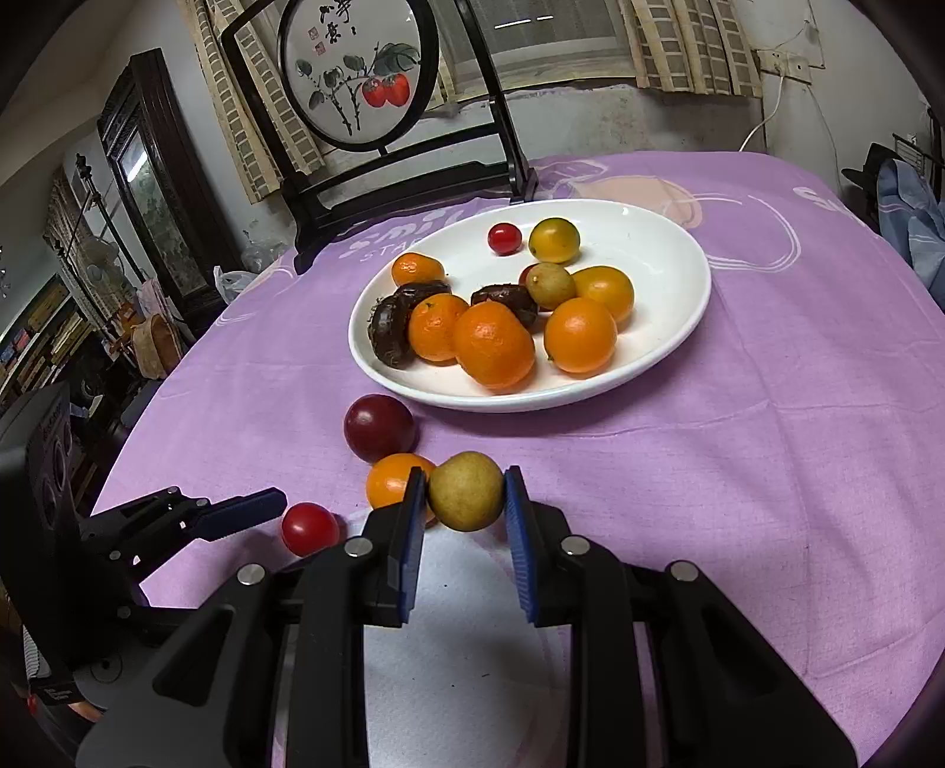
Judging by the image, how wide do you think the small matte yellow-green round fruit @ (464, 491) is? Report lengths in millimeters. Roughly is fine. Around 24 mm.
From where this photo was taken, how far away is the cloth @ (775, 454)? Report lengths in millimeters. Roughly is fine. Around 122 mm.
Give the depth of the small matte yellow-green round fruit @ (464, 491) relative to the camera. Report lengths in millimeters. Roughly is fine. Around 108 mm.
